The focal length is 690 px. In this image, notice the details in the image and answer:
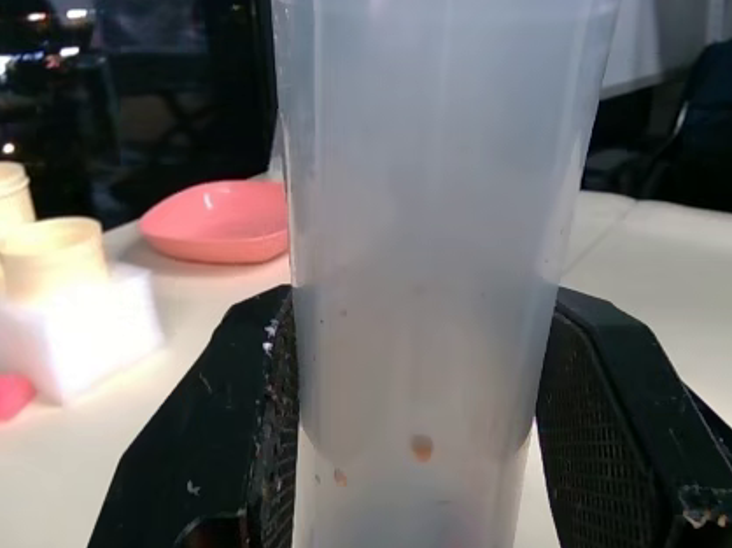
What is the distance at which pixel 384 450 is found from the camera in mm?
88

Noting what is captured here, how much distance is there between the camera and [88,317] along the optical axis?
0.397 meters

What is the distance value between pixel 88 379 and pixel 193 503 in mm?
374

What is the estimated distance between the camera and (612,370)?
7.4 cm

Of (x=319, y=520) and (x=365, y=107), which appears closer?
(x=365, y=107)

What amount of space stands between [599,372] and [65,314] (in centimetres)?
36.8

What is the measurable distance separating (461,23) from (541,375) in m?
0.048

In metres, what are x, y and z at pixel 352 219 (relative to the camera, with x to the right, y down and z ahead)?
(-0.002, -0.006, 0.078)

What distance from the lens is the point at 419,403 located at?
0.084 m

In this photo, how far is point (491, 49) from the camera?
0.227ft

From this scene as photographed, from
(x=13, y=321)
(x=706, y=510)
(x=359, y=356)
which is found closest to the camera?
(x=706, y=510)

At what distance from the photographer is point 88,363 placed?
0.400m

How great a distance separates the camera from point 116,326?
1.350 ft

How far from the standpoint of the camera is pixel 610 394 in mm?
71

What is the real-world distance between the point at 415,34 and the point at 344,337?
0.036 m

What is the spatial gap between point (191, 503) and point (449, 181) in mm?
41

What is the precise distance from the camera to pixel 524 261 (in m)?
0.079

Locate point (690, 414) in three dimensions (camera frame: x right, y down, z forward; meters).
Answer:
(0.031, 0.013, 0.068)

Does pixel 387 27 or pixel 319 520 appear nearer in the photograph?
pixel 387 27

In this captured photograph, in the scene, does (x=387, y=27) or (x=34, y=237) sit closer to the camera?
(x=387, y=27)

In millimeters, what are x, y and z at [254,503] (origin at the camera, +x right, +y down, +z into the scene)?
(-10, 20, 61)

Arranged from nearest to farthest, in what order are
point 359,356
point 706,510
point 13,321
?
point 706,510 → point 359,356 → point 13,321

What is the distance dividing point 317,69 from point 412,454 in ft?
0.157
